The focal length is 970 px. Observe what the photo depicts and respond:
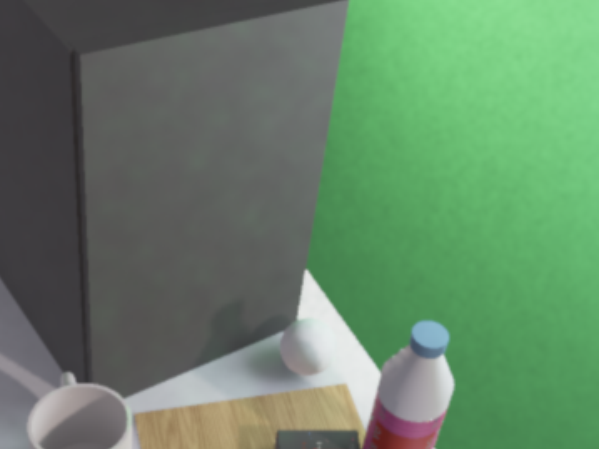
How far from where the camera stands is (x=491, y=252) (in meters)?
1.25

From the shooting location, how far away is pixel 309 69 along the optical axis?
0.80 m

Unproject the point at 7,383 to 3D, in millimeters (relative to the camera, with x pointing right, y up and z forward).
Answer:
(-271, -148, 917)

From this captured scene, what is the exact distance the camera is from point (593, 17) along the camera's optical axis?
39.47 inches

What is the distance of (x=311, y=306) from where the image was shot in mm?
1041

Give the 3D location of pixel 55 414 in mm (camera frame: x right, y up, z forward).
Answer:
(-205, -161, 829)

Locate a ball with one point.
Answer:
[307, 346]

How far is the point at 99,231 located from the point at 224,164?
115 mm

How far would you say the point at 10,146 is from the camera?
84.6 cm

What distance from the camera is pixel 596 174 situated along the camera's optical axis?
1.04m

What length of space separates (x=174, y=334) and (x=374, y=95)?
648 mm

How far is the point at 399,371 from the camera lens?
2.572 feet

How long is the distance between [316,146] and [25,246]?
0.28 metres

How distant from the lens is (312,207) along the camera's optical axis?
35.87 inches
